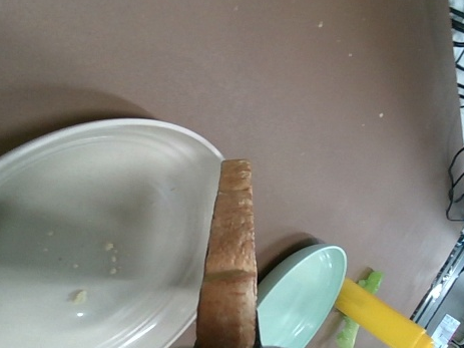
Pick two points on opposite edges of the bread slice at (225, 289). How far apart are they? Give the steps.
Actual size ≈ 1.8 cm
Edges: (200, 289), (256, 289)
Size in the image = 256 − 200 = 56 px
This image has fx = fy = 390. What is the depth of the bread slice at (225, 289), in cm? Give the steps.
Distance = focal length × actual size / size in the image = 390 × 1.8 / 56 = 12.5 cm
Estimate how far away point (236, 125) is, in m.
0.281
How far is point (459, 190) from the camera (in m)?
0.938
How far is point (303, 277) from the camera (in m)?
0.471
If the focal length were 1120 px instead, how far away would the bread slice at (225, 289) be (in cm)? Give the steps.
Distance = focal length × actual size / size in the image = 1120 × 1.8 / 56 = 36.0 cm
